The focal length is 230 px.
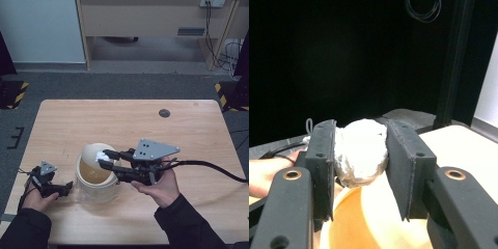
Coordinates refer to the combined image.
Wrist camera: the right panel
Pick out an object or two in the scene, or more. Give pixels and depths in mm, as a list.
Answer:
- white ball [360, 152]: 103 mm

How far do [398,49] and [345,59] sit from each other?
1.260 ft

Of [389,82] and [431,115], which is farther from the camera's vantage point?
[431,115]

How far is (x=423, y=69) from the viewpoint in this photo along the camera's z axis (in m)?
1.609

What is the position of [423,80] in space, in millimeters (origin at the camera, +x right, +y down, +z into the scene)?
(346, -310, 1648)

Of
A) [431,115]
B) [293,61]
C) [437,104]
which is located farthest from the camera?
[431,115]

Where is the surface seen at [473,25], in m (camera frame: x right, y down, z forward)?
(0.545, -0.547, 1.324)

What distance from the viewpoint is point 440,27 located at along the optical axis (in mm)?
1446

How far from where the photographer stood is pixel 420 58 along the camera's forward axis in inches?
62.50

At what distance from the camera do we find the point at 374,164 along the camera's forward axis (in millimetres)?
102

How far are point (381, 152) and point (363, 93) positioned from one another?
1453mm

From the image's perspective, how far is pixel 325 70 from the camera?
1317mm

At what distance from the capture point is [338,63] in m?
1.343

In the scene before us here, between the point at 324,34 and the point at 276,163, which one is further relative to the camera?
the point at 324,34

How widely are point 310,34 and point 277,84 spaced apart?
12.99 inches

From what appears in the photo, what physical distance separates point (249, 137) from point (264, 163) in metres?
1.130

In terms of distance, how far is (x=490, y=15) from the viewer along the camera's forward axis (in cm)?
124.7

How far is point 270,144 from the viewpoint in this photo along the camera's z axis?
1342 millimetres
